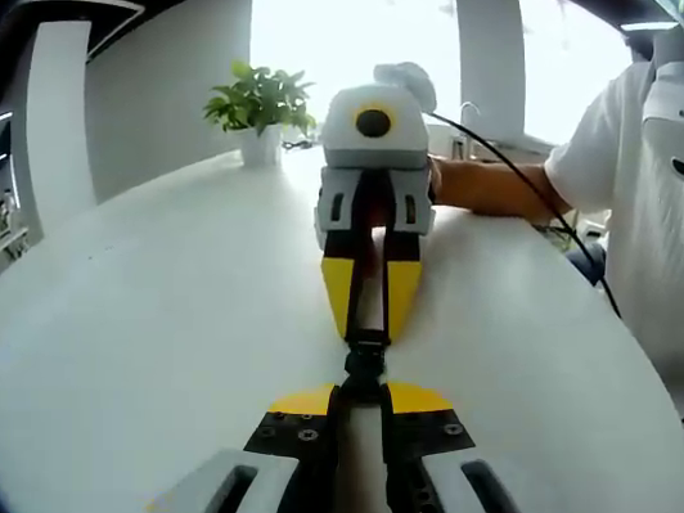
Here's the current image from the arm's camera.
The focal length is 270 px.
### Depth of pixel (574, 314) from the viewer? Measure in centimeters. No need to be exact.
Roughly 16 cm from the viewpoint.

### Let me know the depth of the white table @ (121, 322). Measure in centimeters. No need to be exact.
It's 17 cm away.

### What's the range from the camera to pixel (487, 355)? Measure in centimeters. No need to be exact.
The camera is 14 cm from pixel (487, 355).

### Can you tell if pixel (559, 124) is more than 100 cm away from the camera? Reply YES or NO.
YES

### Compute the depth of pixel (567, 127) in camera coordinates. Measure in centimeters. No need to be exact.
Its depth is about 162 cm.

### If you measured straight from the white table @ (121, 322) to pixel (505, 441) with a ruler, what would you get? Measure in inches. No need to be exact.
Somewhere around 11 in.

